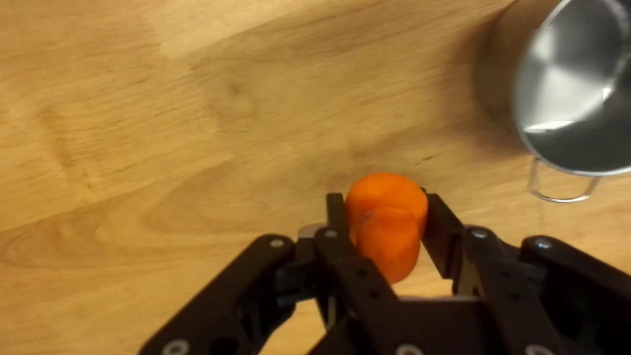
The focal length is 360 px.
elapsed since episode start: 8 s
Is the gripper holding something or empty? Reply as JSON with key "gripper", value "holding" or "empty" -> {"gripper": "holding"}
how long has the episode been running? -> 8 seconds
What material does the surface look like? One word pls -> Wood
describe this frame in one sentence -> A black gripper holds a rounded orange object above a light wood-grain surface, with a shiny metal cup with a wire handle at the upper right.
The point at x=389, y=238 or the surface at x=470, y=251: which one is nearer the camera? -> The surface at x=470, y=251
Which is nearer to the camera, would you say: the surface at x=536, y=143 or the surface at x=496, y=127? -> The surface at x=536, y=143
